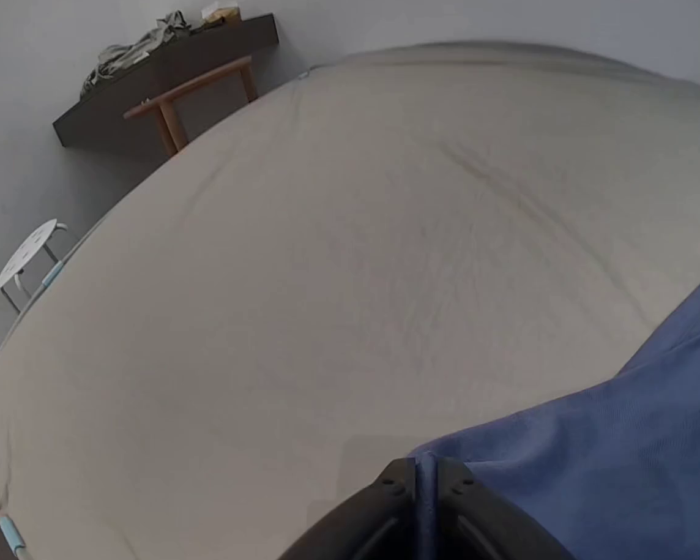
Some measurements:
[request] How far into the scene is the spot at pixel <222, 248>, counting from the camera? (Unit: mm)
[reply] Somewhere near 338 mm.
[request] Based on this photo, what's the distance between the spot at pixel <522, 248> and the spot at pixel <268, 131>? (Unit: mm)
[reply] Roughly 501 mm.
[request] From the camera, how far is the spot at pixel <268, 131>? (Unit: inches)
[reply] Approximately 23 in.
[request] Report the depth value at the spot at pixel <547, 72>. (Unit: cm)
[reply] It's 65 cm away.
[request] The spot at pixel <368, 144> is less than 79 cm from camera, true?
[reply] Yes
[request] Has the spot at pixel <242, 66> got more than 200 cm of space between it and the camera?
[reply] No
